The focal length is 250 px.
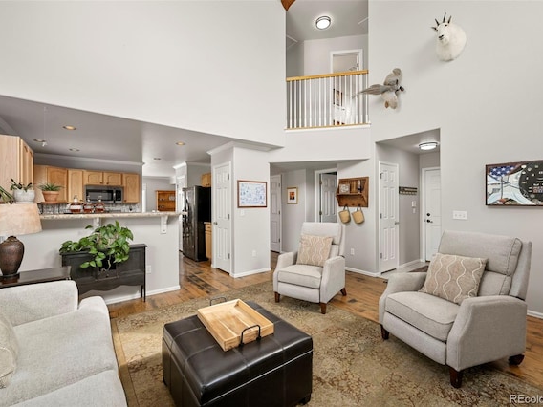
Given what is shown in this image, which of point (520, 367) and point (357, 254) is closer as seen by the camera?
point (520, 367)

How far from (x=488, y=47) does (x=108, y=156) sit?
6.81 metres

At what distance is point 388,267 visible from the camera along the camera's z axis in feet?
15.4

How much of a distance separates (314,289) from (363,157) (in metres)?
2.59

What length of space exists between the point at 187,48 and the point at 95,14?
3.54ft

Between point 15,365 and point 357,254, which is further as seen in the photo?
point 357,254

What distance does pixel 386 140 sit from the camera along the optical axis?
425cm

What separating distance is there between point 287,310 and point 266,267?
181cm

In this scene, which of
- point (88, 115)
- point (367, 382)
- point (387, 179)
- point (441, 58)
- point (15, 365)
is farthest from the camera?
point (387, 179)

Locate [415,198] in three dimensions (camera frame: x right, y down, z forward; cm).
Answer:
(293, -11, 528)

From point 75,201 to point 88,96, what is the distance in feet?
9.31

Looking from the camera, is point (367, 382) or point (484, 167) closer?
point (367, 382)

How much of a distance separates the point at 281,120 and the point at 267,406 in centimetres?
419

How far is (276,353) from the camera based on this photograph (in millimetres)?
1457

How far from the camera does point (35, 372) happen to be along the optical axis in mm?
1165

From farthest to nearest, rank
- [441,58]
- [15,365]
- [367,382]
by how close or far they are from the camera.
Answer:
[441,58] → [367,382] → [15,365]

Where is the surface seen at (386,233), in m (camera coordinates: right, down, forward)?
(2.06, 0.54, 4.61)

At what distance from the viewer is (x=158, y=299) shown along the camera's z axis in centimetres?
333

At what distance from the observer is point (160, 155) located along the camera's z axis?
553 centimetres

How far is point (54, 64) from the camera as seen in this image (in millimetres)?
2629

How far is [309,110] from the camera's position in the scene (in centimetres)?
494

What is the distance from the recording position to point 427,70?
370cm

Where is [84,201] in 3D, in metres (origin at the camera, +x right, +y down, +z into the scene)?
(-4.19, -0.06, 5.61)
